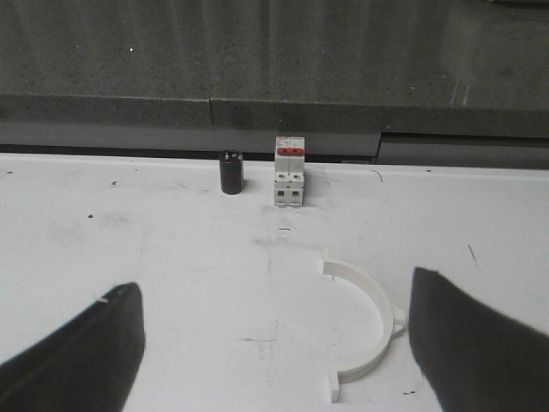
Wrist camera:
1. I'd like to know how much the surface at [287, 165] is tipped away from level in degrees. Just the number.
86
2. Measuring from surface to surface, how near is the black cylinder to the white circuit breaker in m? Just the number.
0.042
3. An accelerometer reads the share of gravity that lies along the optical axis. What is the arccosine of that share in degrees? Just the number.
48
